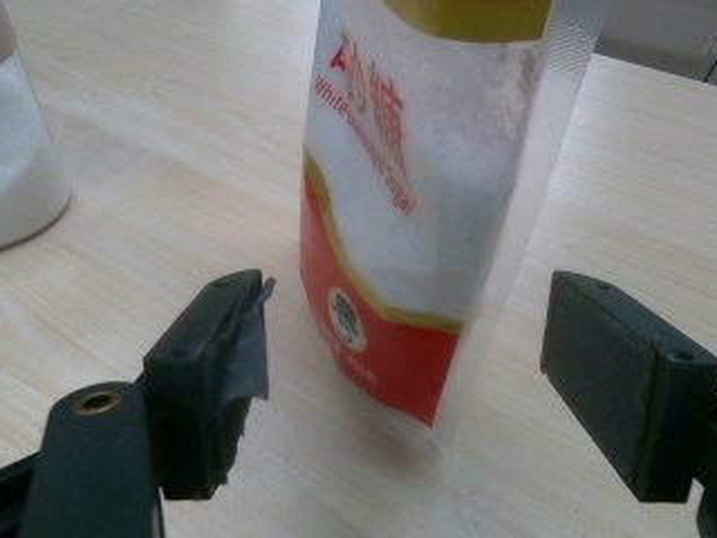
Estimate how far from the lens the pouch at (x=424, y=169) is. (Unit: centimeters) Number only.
10.2
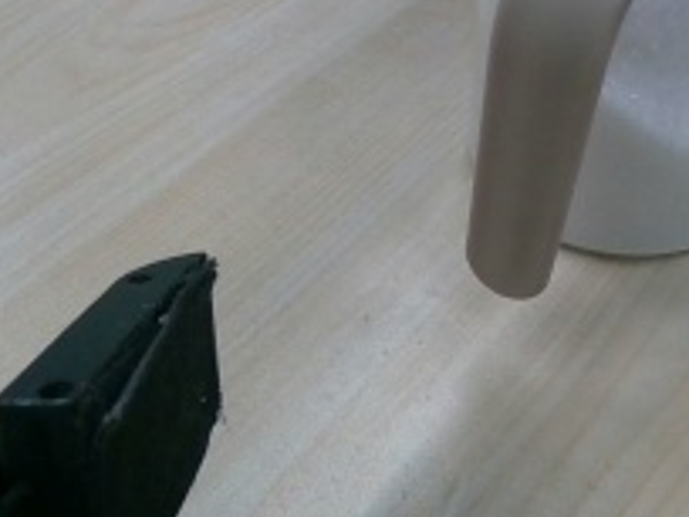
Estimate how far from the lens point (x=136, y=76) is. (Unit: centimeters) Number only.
23.4
